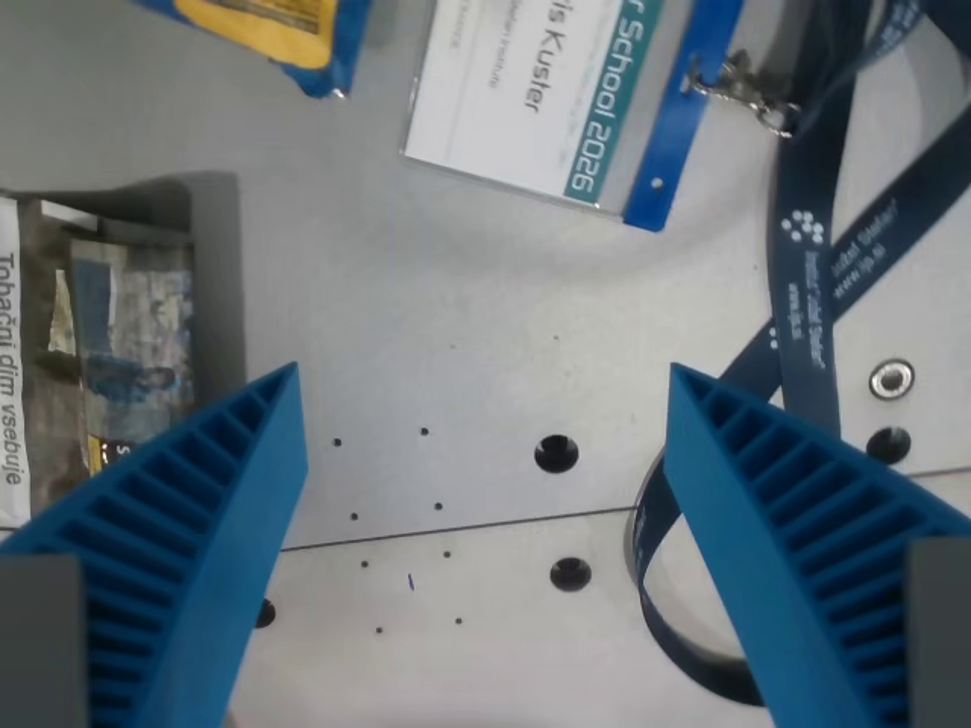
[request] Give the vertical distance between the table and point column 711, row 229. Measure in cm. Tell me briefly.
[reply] Its height is 0.0 cm.
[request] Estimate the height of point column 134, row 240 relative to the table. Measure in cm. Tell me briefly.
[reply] Its height is 2.2 cm.
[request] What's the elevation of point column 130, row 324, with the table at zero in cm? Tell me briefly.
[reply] Its height is 3.1 cm.
